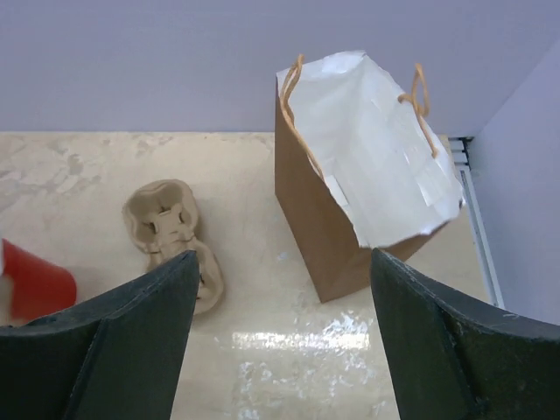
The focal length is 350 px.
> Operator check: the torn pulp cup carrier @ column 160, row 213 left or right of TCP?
Left!
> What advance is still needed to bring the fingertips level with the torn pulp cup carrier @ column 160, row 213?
Approximately 27 centimeters.
